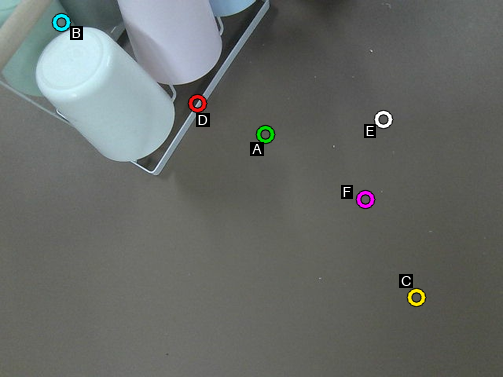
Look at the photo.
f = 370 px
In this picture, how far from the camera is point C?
353 mm
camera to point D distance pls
383 mm
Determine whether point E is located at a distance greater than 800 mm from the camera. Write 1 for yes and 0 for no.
0
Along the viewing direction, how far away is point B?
290 mm
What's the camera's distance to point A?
385 mm
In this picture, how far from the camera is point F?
368 mm
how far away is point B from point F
312 mm
